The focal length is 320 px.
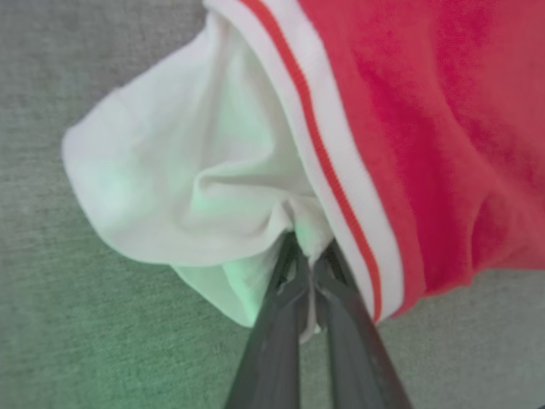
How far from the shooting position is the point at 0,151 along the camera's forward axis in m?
0.089

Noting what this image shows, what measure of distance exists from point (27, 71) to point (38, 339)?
75mm

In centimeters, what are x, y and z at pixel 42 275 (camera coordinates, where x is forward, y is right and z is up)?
(9.6, -6.4, -2.0)

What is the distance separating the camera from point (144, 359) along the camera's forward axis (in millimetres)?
105

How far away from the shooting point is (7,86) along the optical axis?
8.7 centimetres

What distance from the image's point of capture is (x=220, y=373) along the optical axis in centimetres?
10.9

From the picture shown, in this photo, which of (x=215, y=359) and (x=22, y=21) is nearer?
(x=22, y=21)

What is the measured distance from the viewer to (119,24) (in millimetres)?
88

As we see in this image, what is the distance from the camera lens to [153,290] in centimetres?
10.1

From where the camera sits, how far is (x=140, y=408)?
107 millimetres

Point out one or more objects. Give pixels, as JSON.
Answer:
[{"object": "white-and-red striped band", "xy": [319, 154]}]

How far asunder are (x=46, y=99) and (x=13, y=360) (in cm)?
7.5

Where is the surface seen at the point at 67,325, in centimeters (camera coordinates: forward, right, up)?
(10.0, -5.9, -3.5)

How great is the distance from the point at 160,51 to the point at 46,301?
78mm

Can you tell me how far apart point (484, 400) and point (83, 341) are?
0.203 meters

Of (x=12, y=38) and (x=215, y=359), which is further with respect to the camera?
(x=215, y=359)

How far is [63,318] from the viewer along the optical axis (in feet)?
0.324
